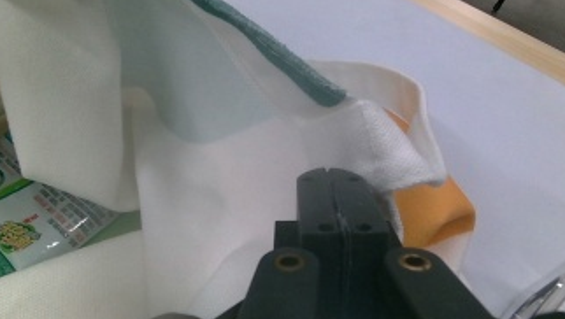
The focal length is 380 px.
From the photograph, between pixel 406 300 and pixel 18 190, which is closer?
pixel 406 300

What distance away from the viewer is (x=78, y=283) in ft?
0.469

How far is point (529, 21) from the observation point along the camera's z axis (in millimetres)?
1449

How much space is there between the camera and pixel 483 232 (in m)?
0.197

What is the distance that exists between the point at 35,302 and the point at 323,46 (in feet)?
0.801

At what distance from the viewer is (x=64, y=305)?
140mm

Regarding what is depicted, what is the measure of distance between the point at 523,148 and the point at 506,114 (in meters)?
0.029

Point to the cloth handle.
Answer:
[413,142]

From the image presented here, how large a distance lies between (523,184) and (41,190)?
25.6 centimetres

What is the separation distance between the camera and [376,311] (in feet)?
0.247

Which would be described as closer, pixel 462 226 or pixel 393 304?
pixel 393 304

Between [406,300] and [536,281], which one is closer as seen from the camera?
[406,300]

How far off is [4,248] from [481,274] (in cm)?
21.6

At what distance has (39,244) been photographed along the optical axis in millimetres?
159

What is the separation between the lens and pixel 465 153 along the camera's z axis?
23.1 cm

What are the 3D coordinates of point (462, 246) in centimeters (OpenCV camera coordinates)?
(7.7, 3.7, 15.8)

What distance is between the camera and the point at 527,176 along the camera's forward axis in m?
0.219

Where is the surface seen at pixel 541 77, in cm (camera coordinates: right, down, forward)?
(19.0, -6.0, 27.5)
